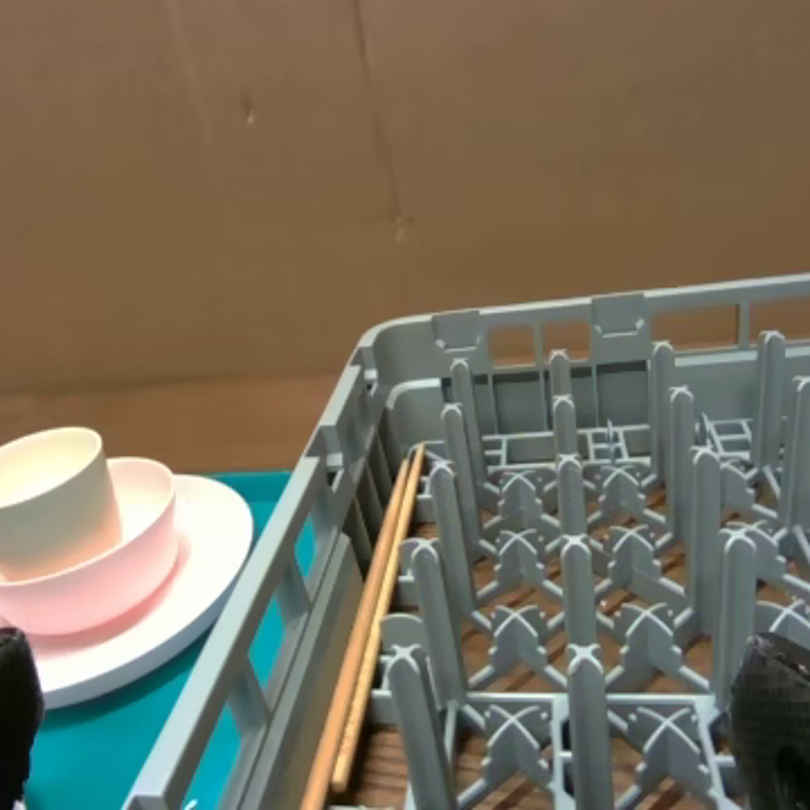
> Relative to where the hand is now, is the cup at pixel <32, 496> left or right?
left
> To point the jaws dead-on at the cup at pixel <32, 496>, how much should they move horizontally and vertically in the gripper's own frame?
Left 171 mm and down 116 mm.
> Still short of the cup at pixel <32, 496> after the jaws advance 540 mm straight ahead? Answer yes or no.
No.
